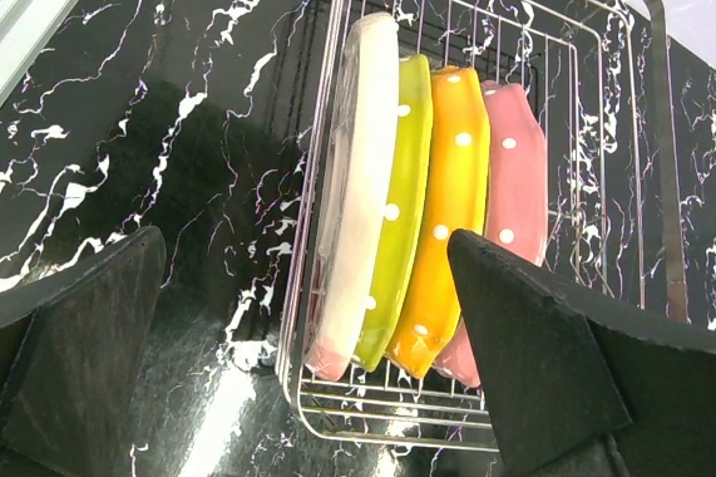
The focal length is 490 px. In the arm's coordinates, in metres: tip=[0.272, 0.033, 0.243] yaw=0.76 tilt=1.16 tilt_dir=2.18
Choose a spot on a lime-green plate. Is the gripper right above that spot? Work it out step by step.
Lime-green plate: at (413, 132)
Where the gripper would land: (204, 283)
Gap right in the image: about 0.064 m
Gap up in the image: about 0.062 m
Image right, in the arm's axes = (cos(yaw), sin(yaw)) = (cos(0.76), sin(0.76)) = (0.725, 0.689)
Image up, in the arm's axes = (-sin(yaw), cos(yaw)) = (-0.689, 0.725)
Move = gap right * image right + gap up * image up = 0.064 * (0.725, 0.689) + 0.062 * (-0.689, 0.725) = (0.004, 0.089) m
Goal = tip + move = (0.272, 0.033) + (0.004, 0.089) = (0.276, 0.122) m
Length of the move = sqrt(0.004^2 + 0.089^2) = 0.089 m
Lined up (within 0.02 m)? 0.089 >= 0.02, so no
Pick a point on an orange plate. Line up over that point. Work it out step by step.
Orange plate: at (460, 131)
Where the gripper would land: (204, 283)
Gap right in the image: about 0.090 m
Gap up in the image: about 0.066 m
Image right, in the arm's axes = (cos(yaw), sin(yaw)) = (cos(0.76), sin(0.76)) = (0.725, 0.689)
Image up, in the arm's axes = (-sin(yaw), cos(yaw)) = (-0.689, 0.725)
Move = gap right * image right + gap up * image up = 0.090 * (0.725, 0.689) + 0.066 * (-0.689, 0.725) = (0.020, 0.110) m
Goal = tip + move = (0.272, 0.033) + (0.020, 0.110) = (0.292, 0.143) m
Length of the move = sqrt(0.020^2 + 0.110^2) = 0.112 m
Lined up before moving (within 0.02 m)? 0.112 >= 0.02, so no
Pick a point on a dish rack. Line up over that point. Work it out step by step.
Dish rack: at (467, 5)
Where the gripper would land: (204, 283)
Gap right in the image: about 0.248 m
Gap up in the image: about 0.294 m
Image right, in the arm's axes = (cos(yaw), sin(yaw)) = (cos(0.76), sin(0.76)) = (0.725, 0.689)
Image up, in the arm's axes = (-sin(yaw), cos(yaw)) = (-0.689, 0.725)
Move = gap right * image right + gap up * image up = 0.248 * (0.725, 0.689) + 0.294 * (-0.689, 0.725) = (-0.023, 0.384) m
Goal = tip + move = (0.272, 0.033) + (-0.023, 0.384) = (0.249, 0.417) m
Length of the move = sqrt((-0.023)^2 + 0.384^2) = 0.385 m
Lined up before moving (within 0.02 m)? 0.385 >= 0.02, so no
